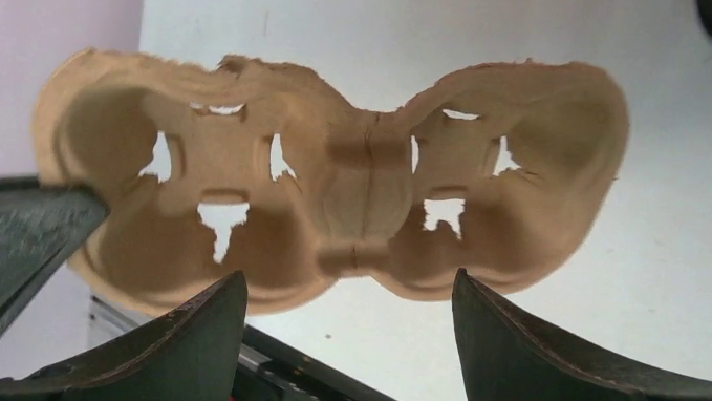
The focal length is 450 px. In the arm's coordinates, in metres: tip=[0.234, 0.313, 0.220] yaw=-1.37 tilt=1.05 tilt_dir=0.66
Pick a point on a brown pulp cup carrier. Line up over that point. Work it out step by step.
Brown pulp cup carrier: pixel (331, 227)
Going straight down, the gripper lands at: (432, 274)
Offset right in the picture ≈ -0.017 m
Offset up in the picture ≈ 0.020 m
Picture right, in the arm's axes = (cos(yaw), sin(yaw)) = (cos(-1.37), sin(-1.37)) = (0.199, -0.980)
Picture up, in the arm's axes = (-sin(yaw), cos(yaw)) = (0.980, 0.199)
Move = offset right × picture right + offset up × picture up = -0.017 × (0.199, -0.980) + 0.020 × (0.980, 0.199) = (0.016, 0.021) m
Goal = tip + move = (0.234, 0.313) + (0.016, 0.021) = (0.250, 0.334) m
Length of the move = √(0.016² + 0.021²) = 0.026 m
Already lined up (within 0.02 m)? 0.026 ≥ 0.02, so no
